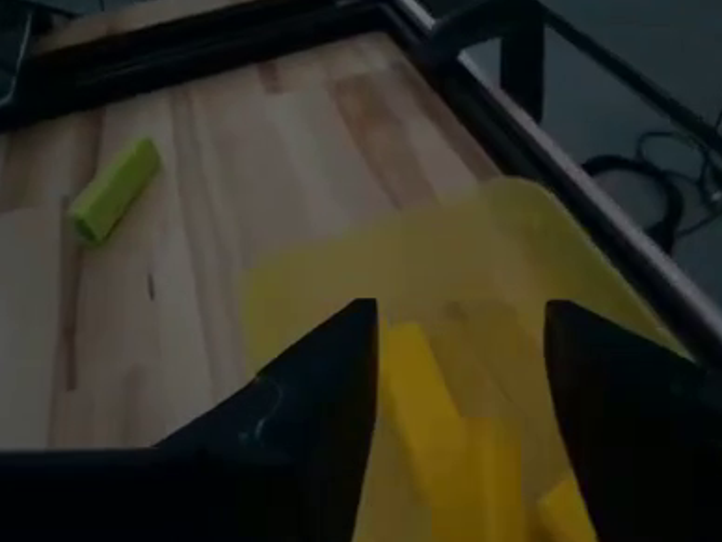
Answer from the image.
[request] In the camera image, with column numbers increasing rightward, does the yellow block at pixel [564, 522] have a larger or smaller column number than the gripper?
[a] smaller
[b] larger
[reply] [b]
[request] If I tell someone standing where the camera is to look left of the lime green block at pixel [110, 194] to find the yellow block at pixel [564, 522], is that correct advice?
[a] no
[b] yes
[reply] [a]
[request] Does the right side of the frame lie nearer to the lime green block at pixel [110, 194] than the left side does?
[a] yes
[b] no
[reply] [b]
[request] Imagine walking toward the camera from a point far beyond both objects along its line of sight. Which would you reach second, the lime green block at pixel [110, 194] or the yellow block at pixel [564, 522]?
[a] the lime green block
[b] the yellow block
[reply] [b]
